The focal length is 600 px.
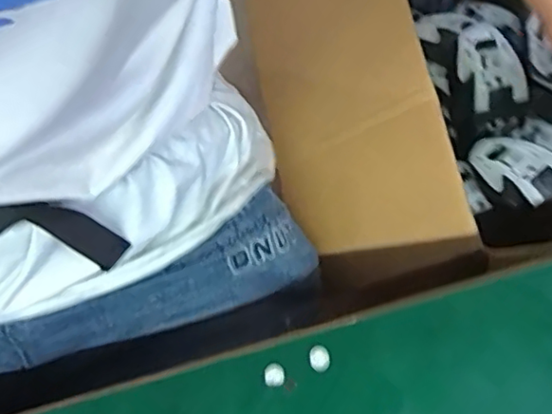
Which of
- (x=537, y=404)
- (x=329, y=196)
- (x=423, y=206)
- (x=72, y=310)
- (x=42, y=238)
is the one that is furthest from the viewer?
(x=329, y=196)

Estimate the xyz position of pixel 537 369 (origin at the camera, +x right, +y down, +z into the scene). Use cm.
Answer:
(14.0, 8.7, 32.4)

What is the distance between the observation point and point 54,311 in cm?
39.5

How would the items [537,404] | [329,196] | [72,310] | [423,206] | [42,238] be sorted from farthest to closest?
1. [329,196]
2. [423,206]
3. [72,310]
4. [42,238]
5. [537,404]

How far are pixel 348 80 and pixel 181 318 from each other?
277mm

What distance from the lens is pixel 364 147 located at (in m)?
0.542

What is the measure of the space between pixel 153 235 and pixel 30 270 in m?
0.079

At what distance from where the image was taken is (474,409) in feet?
1.045

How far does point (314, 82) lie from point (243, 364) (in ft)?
1.141

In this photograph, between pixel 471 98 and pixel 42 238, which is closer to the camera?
pixel 42 238

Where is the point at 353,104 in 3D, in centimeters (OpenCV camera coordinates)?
(7.2, -9.5, 56.0)

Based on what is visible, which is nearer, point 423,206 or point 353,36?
point 423,206

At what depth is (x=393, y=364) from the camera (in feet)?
1.083

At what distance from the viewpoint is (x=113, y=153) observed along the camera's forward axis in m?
0.357

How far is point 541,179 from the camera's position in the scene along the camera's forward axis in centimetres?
54.3

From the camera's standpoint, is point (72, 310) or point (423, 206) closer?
point (72, 310)

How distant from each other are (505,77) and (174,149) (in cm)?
34.4

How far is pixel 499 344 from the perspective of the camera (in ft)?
1.081

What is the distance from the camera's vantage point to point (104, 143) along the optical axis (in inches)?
13.86

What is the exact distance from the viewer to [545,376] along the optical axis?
32.3cm

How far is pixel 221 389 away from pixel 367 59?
35.2 centimetres

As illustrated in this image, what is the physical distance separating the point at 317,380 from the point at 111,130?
0.605 feet

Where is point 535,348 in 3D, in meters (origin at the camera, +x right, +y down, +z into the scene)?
(0.141, 0.077, 0.328)
